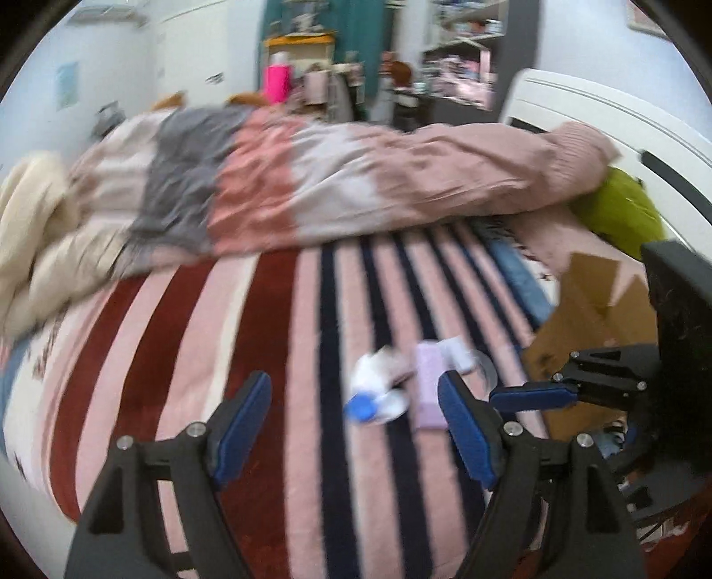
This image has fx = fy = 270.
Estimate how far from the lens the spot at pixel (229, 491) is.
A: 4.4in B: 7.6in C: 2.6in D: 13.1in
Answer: B: 7.6in
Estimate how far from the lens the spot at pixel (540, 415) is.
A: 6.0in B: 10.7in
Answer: B: 10.7in
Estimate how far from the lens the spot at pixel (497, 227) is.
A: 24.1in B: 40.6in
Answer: A: 24.1in
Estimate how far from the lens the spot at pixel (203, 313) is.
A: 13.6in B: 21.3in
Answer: A: 13.6in
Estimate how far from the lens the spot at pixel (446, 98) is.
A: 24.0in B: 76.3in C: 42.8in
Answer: C: 42.8in
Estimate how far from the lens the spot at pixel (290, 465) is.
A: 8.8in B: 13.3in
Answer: A: 8.8in
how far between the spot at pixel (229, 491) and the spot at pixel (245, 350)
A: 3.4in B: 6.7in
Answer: B: 6.7in
